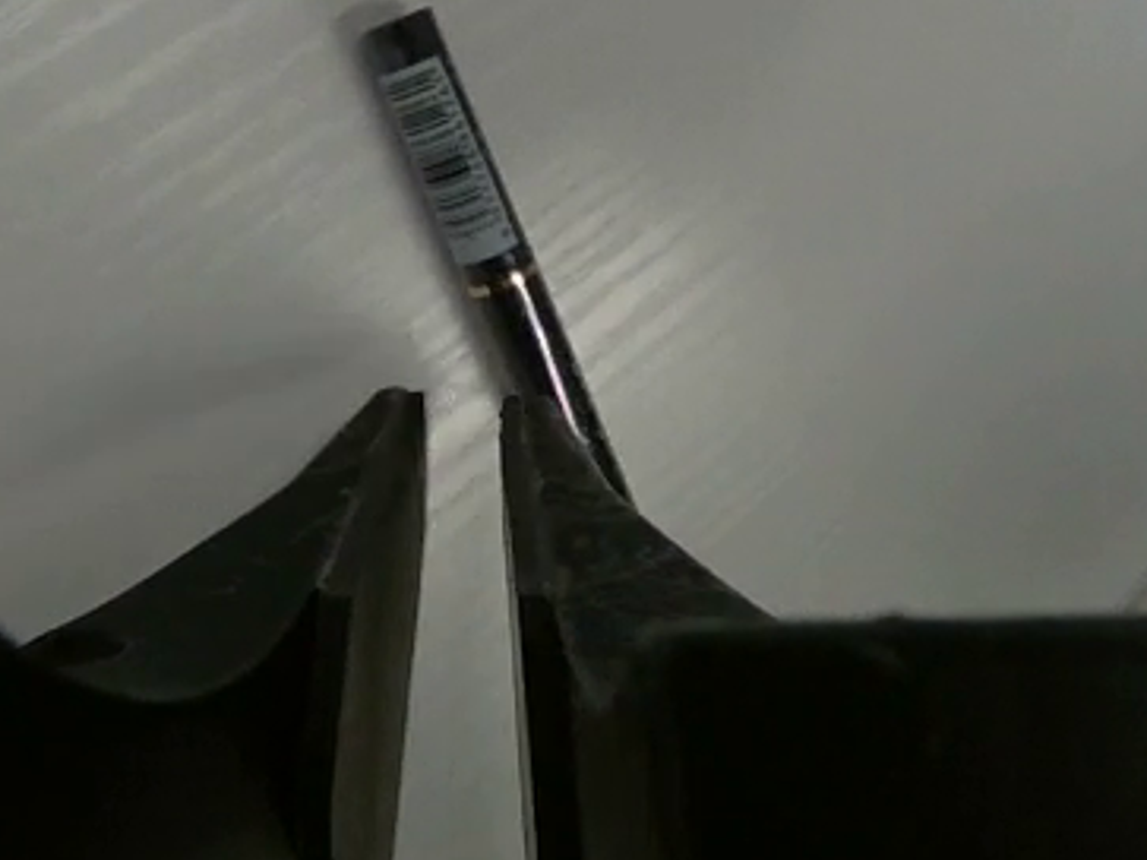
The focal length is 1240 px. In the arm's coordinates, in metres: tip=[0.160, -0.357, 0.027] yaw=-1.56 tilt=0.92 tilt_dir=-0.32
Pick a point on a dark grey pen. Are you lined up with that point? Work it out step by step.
Dark grey pen: at (453, 181)
Where the gripper would land if lowered vertically: (418, 399)
Error right in the picture ≈ 0.003 m
Error up in the picture ≈ 0.029 m
Picture right, in the arm's axes = (cos(yaw), sin(yaw)) = (cos(-1.56), sin(-1.56)) = (0.011, -1.000)
Picture up, in the arm's axes = (-sin(yaw), cos(yaw)) = (1.000, 0.011)
Move = error right × picture right + error up × picture up = 0.003 × (0.011, -1.000) + 0.029 × (1.000, 0.011) = (0.029, -0.003) m
Target = tip + move = (0.160, -0.357) + (0.029, -0.003) = (0.189, -0.360) m
Length of the move = √(0.029² + (-0.003)²) = 0.029 m
Lined up (within 0.02 m)? 0.029 ≥ 0.02, so no
